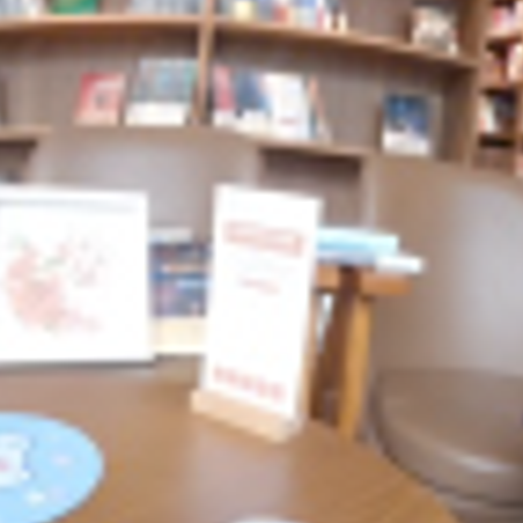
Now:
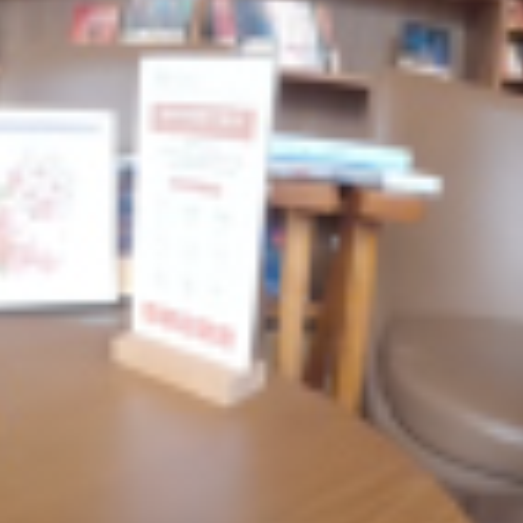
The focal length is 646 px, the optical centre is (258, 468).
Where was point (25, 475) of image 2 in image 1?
[152, 485]
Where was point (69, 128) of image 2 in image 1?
[110, 208]
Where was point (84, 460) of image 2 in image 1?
[190, 476]
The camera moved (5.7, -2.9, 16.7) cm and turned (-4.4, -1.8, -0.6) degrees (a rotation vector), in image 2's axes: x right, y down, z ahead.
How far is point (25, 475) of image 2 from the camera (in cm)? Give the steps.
In image 1: (152, 485)
Lens distortion: too large to triangulate
Depth ≈ 32.2 cm
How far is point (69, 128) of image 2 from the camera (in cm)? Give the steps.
In image 1: (110, 208)
Lens distortion: too large to triangulate
Depth ≈ 78.8 cm
